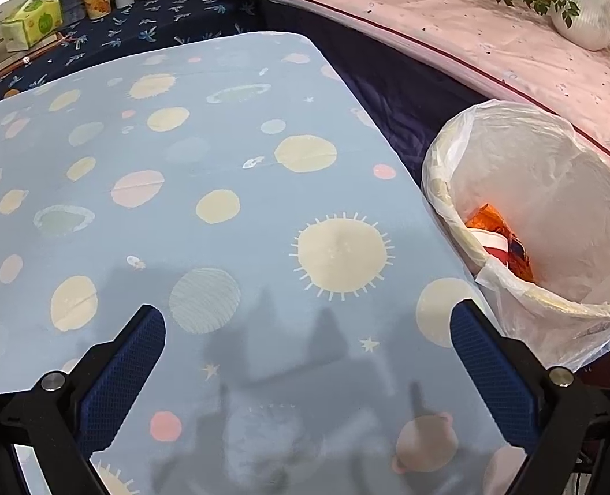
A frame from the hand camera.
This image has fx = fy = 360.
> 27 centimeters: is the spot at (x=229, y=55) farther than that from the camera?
yes
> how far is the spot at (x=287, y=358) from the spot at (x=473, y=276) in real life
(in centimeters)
That's roughly 14.0 centimeters.
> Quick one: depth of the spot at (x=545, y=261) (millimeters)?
I'd estimate 388 millimeters.
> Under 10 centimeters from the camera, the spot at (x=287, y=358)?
no
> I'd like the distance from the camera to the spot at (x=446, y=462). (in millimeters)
Its depth is about 160 millimeters.
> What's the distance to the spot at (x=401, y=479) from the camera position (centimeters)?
It's about 15.8 centimeters away.
